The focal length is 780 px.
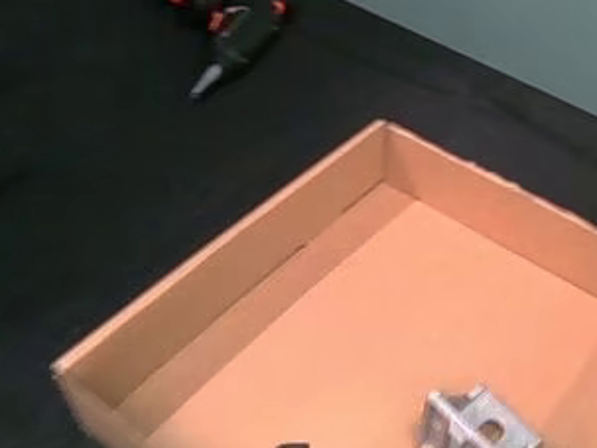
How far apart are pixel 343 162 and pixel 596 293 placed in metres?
0.141

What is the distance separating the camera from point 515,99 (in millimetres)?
478

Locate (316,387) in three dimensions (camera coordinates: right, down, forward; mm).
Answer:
(9, 70, 338)

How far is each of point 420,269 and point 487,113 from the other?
138 millimetres

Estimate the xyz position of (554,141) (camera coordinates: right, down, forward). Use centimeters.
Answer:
(15.4, -5.0, 45.0)

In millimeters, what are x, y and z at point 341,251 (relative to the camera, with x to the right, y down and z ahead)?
(23, 14, 394)

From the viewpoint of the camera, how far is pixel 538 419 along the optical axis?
320 millimetres

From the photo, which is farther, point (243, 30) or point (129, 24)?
point (129, 24)

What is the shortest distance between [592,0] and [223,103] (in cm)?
43.1

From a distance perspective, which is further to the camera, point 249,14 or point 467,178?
point 249,14

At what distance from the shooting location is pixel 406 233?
40.1 centimetres

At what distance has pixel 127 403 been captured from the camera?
33.8 cm

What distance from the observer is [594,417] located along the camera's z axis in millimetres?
319

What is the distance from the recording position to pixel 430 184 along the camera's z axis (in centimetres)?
40.6

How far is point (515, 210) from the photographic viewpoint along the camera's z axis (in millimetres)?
373

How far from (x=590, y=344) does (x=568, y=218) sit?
60 mm

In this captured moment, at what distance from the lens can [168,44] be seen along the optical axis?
1.759 feet

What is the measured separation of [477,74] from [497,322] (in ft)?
0.675

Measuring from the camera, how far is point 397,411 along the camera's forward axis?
1.072ft

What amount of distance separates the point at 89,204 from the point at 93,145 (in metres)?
0.050

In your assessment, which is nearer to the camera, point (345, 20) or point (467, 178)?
point (467, 178)

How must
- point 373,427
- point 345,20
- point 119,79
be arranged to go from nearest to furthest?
1. point 373,427
2. point 119,79
3. point 345,20

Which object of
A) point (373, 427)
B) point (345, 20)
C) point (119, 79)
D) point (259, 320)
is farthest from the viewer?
point (345, 20)
